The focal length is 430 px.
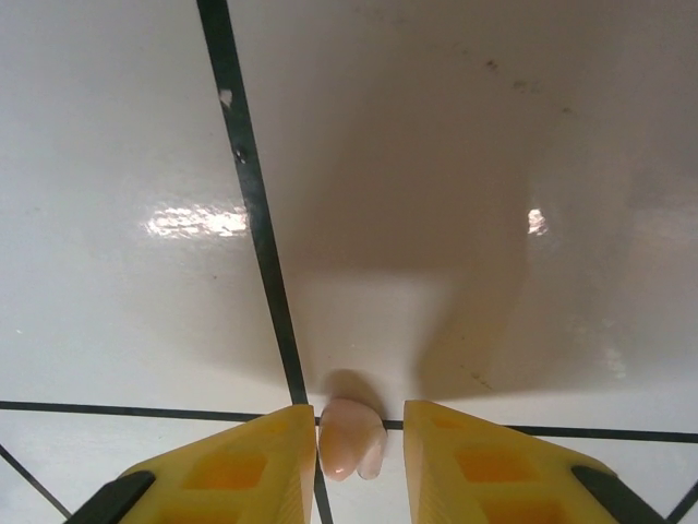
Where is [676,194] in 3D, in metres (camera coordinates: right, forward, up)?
(0.048, 0.062, 0.010)

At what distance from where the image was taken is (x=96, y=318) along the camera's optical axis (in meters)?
0.091

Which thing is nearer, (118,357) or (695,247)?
(695,247)

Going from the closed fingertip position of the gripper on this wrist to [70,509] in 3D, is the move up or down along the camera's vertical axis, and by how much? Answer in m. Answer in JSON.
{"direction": "down", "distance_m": 0.056}

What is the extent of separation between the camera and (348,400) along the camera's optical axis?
0.325 feet

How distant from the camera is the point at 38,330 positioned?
96 mm

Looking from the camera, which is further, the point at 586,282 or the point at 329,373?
the point at 329,373

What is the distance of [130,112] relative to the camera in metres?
0.063

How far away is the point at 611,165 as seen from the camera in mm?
61

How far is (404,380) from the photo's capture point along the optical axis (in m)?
0.094

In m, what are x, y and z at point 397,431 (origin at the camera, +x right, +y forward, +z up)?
(0.012, 0.106, -0.041)

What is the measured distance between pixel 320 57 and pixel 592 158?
4.0 centimetres

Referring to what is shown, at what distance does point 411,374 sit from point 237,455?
0.040m

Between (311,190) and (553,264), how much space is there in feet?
0.138

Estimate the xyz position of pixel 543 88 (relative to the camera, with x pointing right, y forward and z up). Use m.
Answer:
(0.025, 0.055, 0.023)

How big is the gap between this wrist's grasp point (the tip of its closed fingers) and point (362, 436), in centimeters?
0.4

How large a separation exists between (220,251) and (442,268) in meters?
0.039

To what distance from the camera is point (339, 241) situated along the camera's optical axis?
0.073 m

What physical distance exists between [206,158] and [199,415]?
0.238 feet

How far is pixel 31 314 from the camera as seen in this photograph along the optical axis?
0.093 metres

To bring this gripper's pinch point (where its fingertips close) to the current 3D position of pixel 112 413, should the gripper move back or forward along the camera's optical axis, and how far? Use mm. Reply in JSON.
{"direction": "forward", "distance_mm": 21}

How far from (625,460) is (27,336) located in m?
0.145

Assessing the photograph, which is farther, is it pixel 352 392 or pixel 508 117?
pixel 352 392

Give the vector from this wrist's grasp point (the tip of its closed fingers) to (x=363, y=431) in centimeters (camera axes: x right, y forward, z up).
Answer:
(0.1, 0.2, -0.2)

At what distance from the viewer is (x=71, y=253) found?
0.265ft
